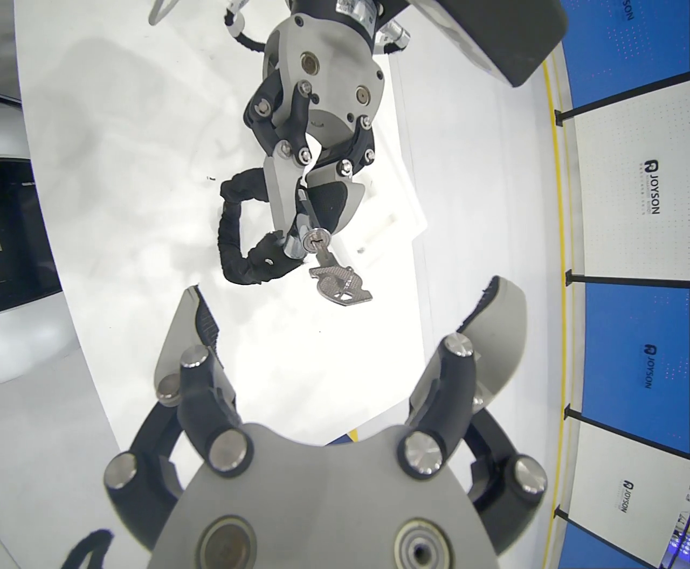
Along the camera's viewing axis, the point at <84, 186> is 31.5 centimeters out.
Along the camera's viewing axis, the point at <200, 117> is 37.4 centimeters out.
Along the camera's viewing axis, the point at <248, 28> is 39.1 centimeters out.
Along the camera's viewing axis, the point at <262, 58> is 40.6 centimeters out.
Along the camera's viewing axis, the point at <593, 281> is 238.2 centimeters out.
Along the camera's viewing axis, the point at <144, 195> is 34.9 centimeters out.
